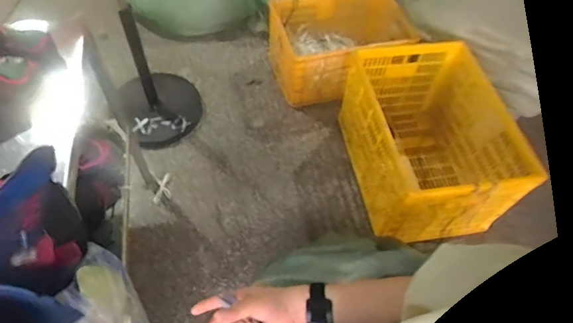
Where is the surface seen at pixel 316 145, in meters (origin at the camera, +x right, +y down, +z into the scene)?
(0.137, -0.074, 1.818)

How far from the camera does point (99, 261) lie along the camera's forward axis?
0.97 m

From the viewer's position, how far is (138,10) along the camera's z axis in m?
2.13

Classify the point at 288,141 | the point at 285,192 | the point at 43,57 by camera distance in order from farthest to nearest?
the point at 288,141 → the point at 285,192 → the point at 43,57

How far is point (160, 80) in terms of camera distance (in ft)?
6.06

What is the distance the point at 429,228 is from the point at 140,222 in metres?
1.10

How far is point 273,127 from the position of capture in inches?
74.63

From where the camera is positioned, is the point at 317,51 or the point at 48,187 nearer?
the point at 48,187

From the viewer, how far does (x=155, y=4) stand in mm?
2133

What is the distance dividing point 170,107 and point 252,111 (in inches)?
15.07

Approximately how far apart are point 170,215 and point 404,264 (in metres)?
0.93

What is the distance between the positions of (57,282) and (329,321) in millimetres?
437

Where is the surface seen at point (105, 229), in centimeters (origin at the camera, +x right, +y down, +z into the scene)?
(-49.2, 18.5, 109.1)

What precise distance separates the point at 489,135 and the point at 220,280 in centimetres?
113.3

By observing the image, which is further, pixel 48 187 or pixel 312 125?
pixel 312 125

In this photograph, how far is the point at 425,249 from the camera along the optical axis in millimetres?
1568

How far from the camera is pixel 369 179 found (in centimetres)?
157.1

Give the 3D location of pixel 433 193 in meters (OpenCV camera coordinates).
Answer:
(0.448, 0.096, 1.223)

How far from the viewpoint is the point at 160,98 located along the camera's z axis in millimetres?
1842

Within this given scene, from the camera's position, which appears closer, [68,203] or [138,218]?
[68,203]

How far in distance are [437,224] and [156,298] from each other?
1.04 meters

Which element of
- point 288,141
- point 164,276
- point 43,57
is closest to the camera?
point 43,57

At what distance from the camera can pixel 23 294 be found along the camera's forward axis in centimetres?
52.5
